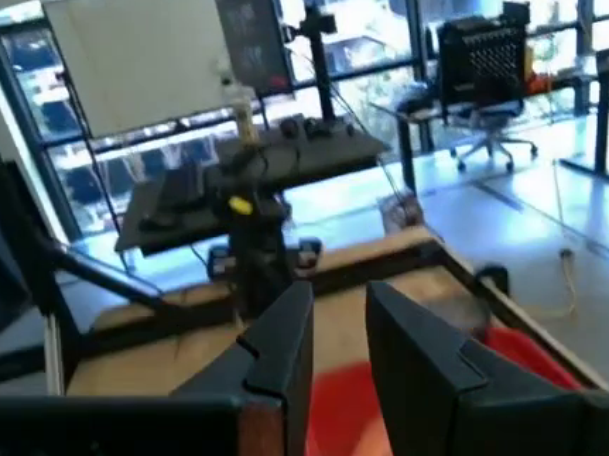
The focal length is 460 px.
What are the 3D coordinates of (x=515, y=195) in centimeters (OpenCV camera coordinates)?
(145.2, -22.4, 317.0)

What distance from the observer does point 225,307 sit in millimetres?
894

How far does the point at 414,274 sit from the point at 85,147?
10.427 feet

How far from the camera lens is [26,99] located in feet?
10.71

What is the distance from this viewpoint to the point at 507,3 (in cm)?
239.3

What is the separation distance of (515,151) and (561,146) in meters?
0.36

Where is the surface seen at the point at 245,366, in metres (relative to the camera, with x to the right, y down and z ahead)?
(-0.008, 0.020, 0.065)

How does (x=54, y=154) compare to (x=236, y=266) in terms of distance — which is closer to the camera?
(x=236, y=266)

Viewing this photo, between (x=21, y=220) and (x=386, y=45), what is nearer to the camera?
(x=21, y=220)

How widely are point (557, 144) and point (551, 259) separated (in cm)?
182.2

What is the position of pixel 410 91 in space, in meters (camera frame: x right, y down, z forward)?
(0.679, -0.879, 2.937)

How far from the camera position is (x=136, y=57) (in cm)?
302.7

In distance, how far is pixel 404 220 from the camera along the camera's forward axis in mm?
2702

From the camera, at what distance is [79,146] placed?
3.39m

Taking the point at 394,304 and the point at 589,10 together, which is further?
the point at 589,10

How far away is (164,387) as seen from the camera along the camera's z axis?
29.45 inches

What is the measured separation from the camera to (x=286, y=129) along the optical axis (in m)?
1.56

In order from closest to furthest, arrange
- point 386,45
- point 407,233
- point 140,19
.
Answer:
point 407,233 < point 140,19 < point 386,45

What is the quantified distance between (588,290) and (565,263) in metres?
0.26

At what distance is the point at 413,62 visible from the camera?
3.67m

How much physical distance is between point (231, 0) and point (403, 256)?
93.9 centimetres

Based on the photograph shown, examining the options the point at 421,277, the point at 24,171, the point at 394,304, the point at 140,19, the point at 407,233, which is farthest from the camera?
the point at 24,171

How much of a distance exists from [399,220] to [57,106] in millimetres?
2580
